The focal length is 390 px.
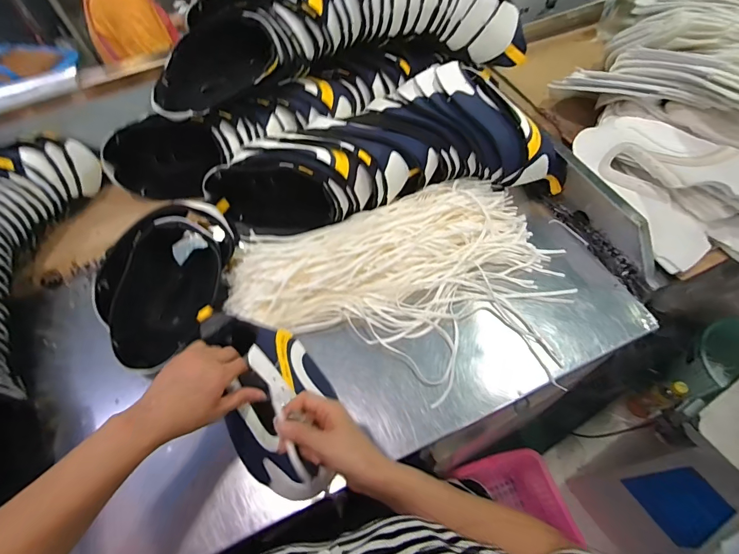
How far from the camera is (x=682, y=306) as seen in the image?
1.239m

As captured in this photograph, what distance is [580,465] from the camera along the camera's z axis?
3.660 feet

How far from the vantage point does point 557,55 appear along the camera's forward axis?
101.2cm

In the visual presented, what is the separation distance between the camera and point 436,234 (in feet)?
2.048

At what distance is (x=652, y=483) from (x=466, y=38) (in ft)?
2.933

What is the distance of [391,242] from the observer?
2.052 ft

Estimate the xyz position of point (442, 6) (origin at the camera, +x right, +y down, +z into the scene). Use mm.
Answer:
(123, -455, 652)

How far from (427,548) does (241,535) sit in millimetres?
277

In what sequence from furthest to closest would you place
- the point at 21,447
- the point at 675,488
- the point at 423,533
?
the point at 675,488 → the point at 21,447 → the point at 423,533

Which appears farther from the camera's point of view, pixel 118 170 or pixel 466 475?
pixel 466 475

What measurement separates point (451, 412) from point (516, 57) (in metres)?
0.610

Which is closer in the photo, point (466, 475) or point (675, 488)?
point (675, 488)

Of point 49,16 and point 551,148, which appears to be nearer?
point 551,148

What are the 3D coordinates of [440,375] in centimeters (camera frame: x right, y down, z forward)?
(10.0, 13.7, 54.2)

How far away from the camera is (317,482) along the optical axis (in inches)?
18.16

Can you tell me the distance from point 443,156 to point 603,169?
265 mm

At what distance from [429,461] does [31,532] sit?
0.550 m

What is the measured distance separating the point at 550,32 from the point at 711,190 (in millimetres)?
664

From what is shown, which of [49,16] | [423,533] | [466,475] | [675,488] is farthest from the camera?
[49,16]

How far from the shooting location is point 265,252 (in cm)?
62.9

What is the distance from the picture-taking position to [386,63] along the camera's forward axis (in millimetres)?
725

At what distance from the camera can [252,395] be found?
466mm

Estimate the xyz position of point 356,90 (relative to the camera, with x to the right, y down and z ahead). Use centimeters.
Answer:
(-2.4, -35.0, 72.9)
